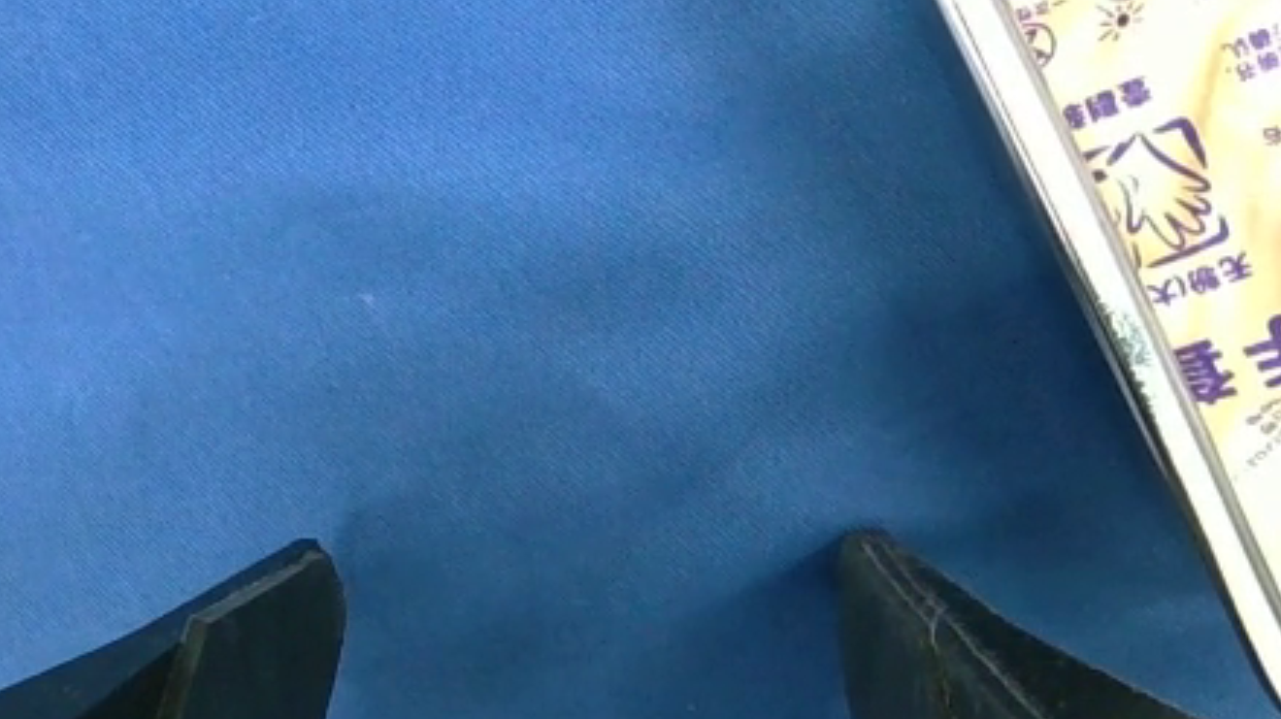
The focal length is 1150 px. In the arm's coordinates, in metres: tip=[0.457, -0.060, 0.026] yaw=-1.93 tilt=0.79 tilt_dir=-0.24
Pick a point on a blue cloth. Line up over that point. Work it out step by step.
Blue cloth: pixel (426, 144)
Going straight down, the gripper lands at: (591, 556)
Error right in the picture ≈ -0.021 m
Error up in the picture ≈ 0.055 m
Picture right, in the arm's axes = (cos(yaw), sin(yaw)) = (cos(-1.93), sin(-1.93)) = (-0.352, -0.936)
Picture up, in the arm's axes = (-sin(yaw), cos(yaw)) = (0.936, -0.352)
Move = error right * picture right + error up * picture up = -0.021 * (-0.352, -0.936) + 0.055 * (0.936, -0.352) = (0.059, 0.000) m
Goal = tip + move = (0.457, -0.060) + (0.059, 0.000) = (0.516, -0.060) m
Distance to move = sqrt(0.059^2 + 0.000^2) = 0.059 m
Lined up already (within 0.02 m)? 0.059 >= 0.02, so no
